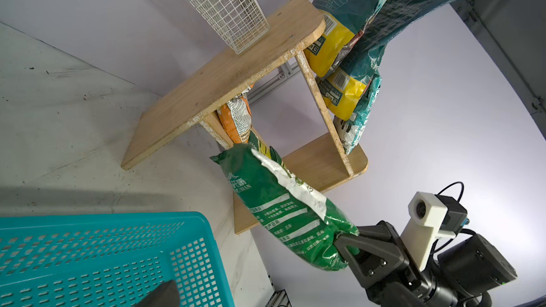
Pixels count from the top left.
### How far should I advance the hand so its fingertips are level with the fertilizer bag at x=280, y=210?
13.3 centimeters

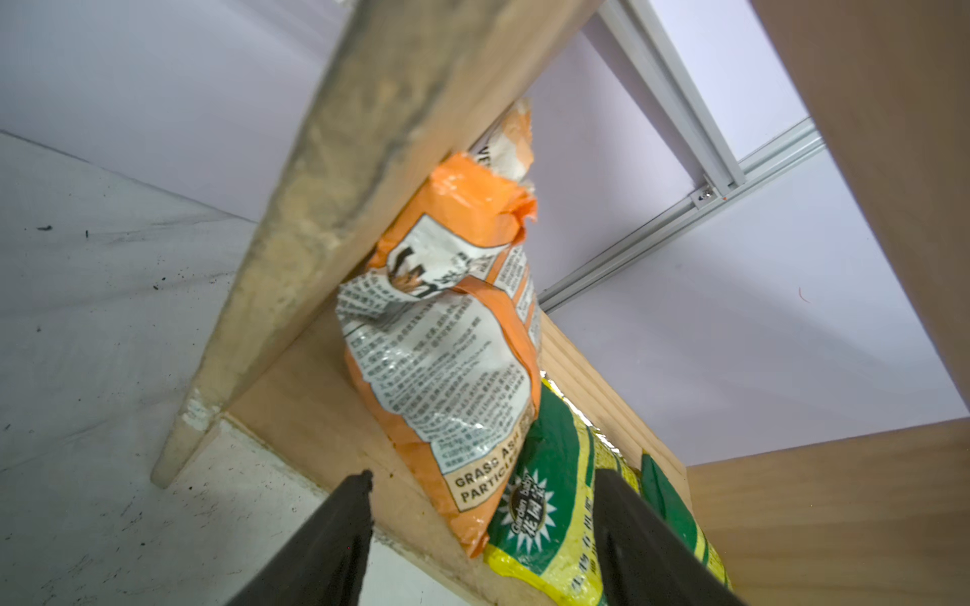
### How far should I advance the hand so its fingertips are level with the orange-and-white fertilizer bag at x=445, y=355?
5.0 centimeters

